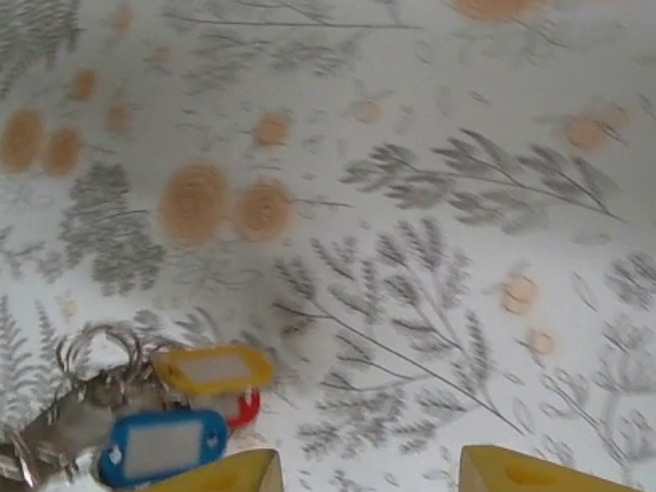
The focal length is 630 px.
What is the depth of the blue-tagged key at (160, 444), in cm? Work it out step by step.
True size: about 4.2 cm
Edge pixels: (99, 458), (228, 430)
Apparent size = sqrt((228 - 99)^2 + (458 - 430)^2) = 132 px
Depth = focal length * true size / apparent size = 630 * 4.2 / 132 = 20.0 cm
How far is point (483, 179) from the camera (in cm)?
23.9
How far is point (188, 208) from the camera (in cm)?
30.2
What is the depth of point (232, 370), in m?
0.23
